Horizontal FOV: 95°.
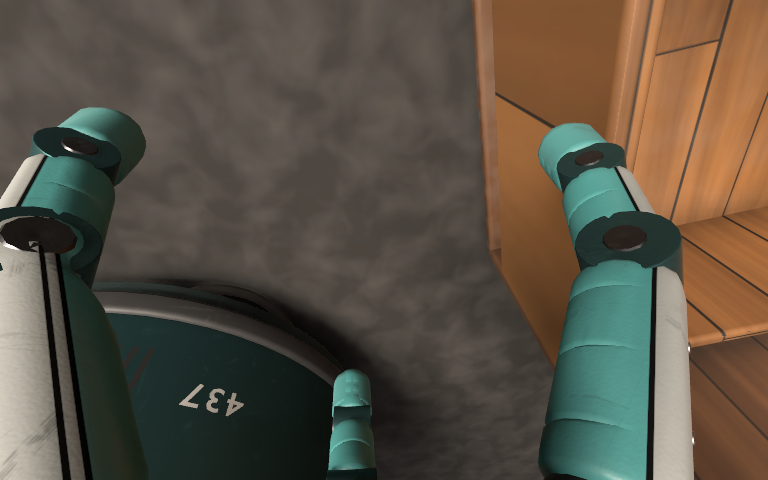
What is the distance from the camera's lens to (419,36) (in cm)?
29.6

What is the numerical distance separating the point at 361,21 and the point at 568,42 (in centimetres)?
18.9

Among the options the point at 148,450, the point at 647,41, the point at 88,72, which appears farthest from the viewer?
the point at 88,72

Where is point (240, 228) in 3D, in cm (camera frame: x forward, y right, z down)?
(38.2, -15.5, -1.2)

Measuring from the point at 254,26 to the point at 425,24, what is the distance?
0.138 metres

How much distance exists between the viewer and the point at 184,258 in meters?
0.397

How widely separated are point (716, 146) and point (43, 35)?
0.549 metres

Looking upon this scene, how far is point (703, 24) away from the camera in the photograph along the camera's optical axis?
9.57 inches

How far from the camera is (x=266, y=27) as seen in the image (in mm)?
284

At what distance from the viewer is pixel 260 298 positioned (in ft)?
1.384

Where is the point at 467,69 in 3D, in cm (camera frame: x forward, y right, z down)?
(31.2, 7.4, -15.1)

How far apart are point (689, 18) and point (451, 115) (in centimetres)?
17.5

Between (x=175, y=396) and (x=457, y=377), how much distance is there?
0.405 meters

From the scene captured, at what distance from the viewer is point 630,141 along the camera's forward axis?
0.142m

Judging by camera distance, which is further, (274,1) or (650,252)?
(274,1)

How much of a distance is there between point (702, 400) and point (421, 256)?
10.42 inches

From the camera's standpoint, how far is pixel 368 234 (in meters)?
0.398

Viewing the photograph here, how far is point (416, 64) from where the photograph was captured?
307 mm

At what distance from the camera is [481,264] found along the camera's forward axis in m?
0.434

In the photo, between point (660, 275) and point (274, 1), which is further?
point (274, 1)

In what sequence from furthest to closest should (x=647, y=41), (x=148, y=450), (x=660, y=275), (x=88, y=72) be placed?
(x=88, y=72) > (x=148, y=450) > (x=647, y=41) > (x=660, y=275)

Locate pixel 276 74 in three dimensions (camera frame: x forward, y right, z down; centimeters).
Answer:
(30.3, -9.2, -14.2)

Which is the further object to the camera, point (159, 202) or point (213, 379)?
point (159, 202)
